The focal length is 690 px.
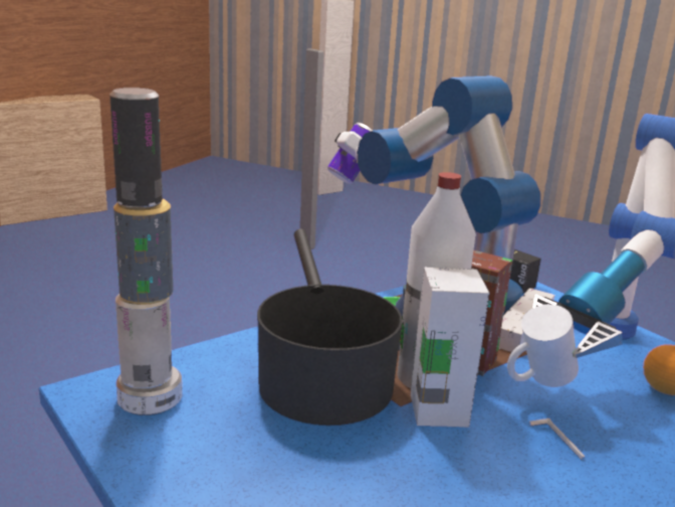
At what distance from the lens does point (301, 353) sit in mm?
875

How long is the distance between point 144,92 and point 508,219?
65.6cm

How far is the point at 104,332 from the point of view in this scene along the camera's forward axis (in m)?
2.56

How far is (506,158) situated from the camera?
1201 mm

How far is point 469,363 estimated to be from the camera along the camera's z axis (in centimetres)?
88.7

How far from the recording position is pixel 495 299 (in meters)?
1.00

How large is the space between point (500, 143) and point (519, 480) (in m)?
0.60

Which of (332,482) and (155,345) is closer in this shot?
(332,482)

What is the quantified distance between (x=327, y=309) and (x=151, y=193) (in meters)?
0.35

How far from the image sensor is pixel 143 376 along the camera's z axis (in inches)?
35.28

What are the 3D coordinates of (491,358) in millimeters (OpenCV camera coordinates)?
(238, 162, 1066)

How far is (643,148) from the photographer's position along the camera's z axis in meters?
1.13

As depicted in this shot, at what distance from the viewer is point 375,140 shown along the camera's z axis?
1.25m

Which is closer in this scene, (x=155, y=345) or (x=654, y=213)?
(x=155, y=345)

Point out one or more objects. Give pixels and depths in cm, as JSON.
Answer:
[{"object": "box", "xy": [448, 346], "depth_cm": 87.7}, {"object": "can", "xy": [137, 147], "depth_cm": 79.2}, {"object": "mug", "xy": [546, 347], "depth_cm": 91.8}]

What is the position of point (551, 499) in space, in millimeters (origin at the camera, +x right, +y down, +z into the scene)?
(249, 286, 801)

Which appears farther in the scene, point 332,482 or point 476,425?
point 476,425

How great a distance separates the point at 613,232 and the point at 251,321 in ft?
5.80
